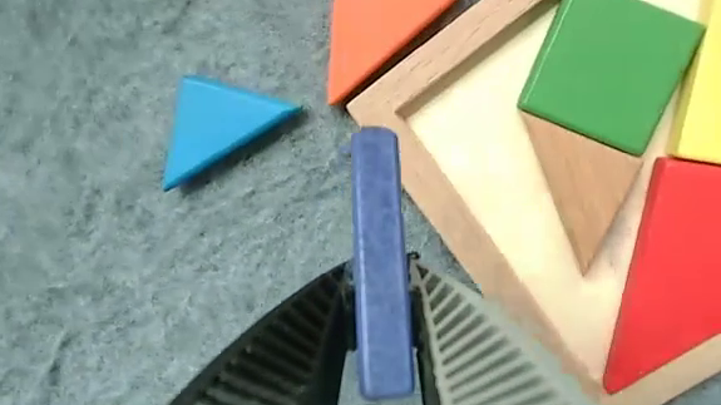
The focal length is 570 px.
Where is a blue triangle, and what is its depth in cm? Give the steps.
Location: (218, 117)
Edge pixels: (188, 76), (232, 149)
Size in the image = sqrt((232 - 188)^2 + (149 - 76)^2) = 85 px
Physical size: about 2.4 cm
Depth = focal length * physical size / size in the image = 570 * 2.4 / 85 = 16.1 cm
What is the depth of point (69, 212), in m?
0.18
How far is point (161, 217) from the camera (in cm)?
17.8
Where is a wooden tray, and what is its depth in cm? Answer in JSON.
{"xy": [472, 174], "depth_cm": 16.3}
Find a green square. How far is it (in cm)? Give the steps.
Location: (615, 58)
Edge pixels: (583, 133), (638, 0)
Size in the image = sqrt((638 - 583)^2 + (133 - 0)^2) = 144 px
Physical size: about 3.5 cm
Depth = focal length * physical size / size in the image = 570 * 3.5 / 144 = 13.9 cm
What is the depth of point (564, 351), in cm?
16.6
